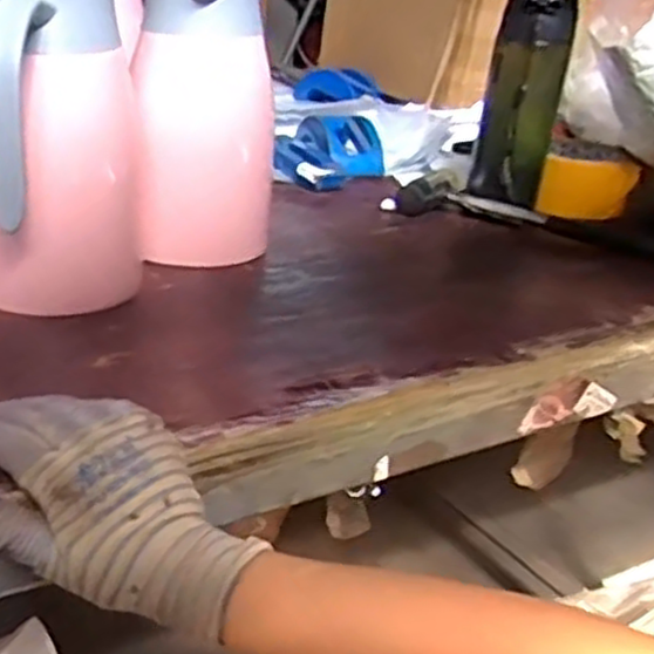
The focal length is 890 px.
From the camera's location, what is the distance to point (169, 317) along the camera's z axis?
66.4 cm

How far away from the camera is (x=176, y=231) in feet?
2.446

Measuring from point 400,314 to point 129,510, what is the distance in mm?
352

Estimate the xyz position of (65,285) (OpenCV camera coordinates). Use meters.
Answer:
(-0.196, -0.031, 0.649)

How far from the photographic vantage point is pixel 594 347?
70.3cm

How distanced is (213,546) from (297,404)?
0.125m

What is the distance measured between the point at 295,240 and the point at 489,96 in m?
0.247

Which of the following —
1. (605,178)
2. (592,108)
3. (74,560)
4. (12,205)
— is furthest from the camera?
(592,108)

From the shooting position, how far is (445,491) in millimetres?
1597

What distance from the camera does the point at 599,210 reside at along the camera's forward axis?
3.291 feet

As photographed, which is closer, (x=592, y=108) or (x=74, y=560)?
(x=74, y=560)

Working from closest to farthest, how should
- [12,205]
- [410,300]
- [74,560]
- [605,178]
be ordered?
[74,560]
[12,205]
[410,300]
[605,178]

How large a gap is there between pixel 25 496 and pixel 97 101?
322mm

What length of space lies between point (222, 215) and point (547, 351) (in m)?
0.289

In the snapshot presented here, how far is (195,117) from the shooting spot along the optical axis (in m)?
0.729

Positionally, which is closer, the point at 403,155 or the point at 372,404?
the point at 372,404

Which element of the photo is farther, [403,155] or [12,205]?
[403,155]

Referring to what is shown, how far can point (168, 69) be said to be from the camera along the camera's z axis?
0.697 m

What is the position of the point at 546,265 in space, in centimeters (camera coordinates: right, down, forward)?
(19.5, -5.4, 87.2)

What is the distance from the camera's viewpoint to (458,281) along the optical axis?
838 mm

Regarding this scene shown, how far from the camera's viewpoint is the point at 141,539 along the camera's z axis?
438 millimetres

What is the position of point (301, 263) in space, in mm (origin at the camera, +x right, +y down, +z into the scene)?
(-25, -55, 798)

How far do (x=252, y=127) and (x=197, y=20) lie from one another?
10.4 centimetres
